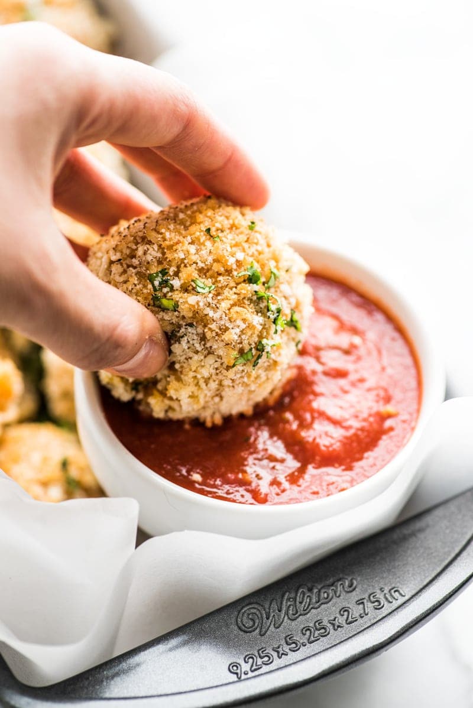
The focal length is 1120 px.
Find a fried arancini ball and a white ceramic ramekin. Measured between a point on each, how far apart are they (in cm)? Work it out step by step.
Fried arancini ball: pixel (210, 305), depth ≈ 24.7 cm
White ceramic ramekin: pixel (250, 517), depth ≈ 26.0 cm
Difference in the image plane ≈ 4.9 cm
Depth difference = 26.0 - 24.7 = 1.3 cm
Total distance = sqrt(difference in the image plane^2 + depth difference^2) = sqrt(4.9^2 + 1.3^2) = 5.1 cm
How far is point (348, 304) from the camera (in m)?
0.303
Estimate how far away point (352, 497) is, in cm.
26.3
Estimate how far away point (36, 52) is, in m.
0.204
